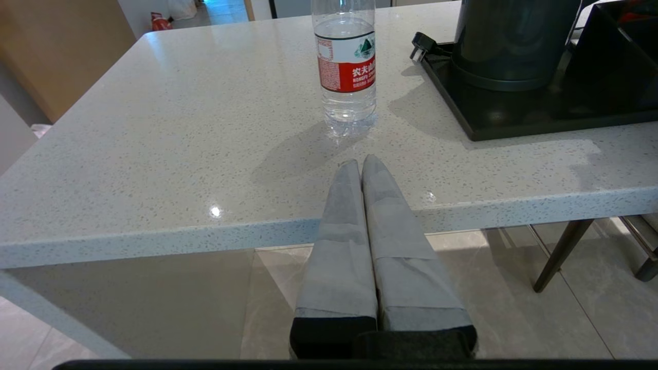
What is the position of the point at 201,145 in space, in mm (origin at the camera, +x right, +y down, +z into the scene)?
(-155, -54, 404)

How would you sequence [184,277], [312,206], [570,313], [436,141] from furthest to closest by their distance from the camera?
[570,313]
[184,277]
[436,141]
[312,206]

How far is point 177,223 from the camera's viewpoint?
31.7 centimetres

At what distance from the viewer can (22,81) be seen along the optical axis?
1.31m

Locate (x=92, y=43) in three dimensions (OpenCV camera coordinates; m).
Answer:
(-1.229, -0.765, 1.705)

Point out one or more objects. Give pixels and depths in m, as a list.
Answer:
- plug (419, 41): 0.478 m

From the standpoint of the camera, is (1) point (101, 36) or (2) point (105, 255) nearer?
(2) point (105, 255)

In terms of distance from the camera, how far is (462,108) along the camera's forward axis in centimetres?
40.5

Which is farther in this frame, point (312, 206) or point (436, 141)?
point (436, 141)

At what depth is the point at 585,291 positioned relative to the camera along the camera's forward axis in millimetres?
1109

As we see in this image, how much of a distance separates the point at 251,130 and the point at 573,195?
357 mm

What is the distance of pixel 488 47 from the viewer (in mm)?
403

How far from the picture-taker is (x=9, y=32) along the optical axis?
1247 millimetres

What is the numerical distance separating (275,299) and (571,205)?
1.08 meters

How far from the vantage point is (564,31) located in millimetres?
384

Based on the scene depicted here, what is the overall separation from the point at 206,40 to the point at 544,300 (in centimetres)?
126.8

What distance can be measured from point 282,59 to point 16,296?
0.49m

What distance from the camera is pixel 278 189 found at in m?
0.34
